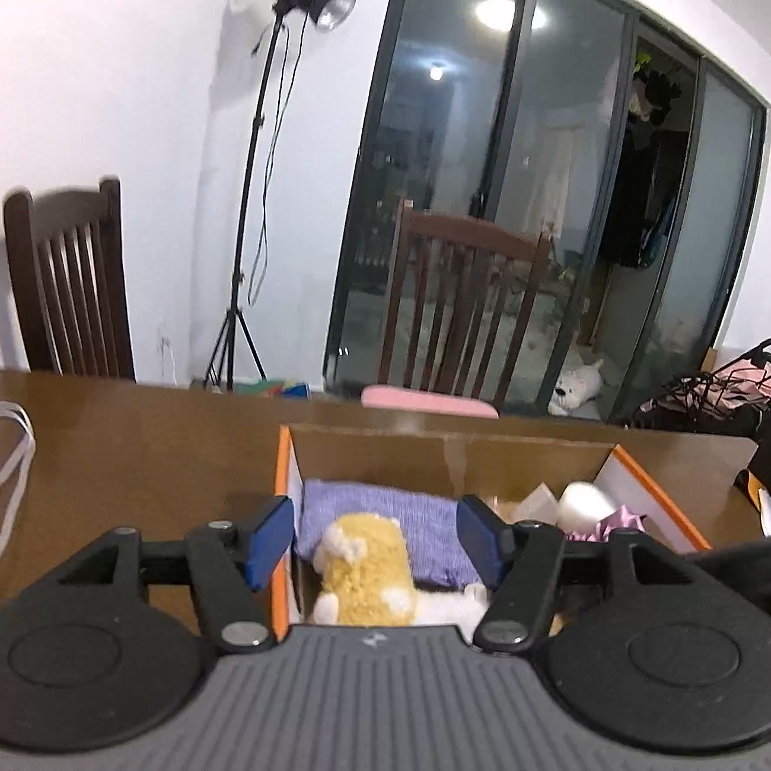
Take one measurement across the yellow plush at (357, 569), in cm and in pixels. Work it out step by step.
Real span ≈ 5.6 cm
Opposite edges: (315, 569), (409, 570)
Span in the image = √((409 - 315)² + (570 - 569)²) = 94 px
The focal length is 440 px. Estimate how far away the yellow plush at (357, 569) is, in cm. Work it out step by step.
Depth = focal length · real span / span in the image = 440 · 5.6 / 94 = 26.2 cm
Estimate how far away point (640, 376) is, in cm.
230.4
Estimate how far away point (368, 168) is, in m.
1.657
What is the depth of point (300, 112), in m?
1.417
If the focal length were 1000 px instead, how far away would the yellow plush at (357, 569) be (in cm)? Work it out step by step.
Depth = focal length · real span / span in the image = 1000 · 5.6 / 94 = 59.6 cm
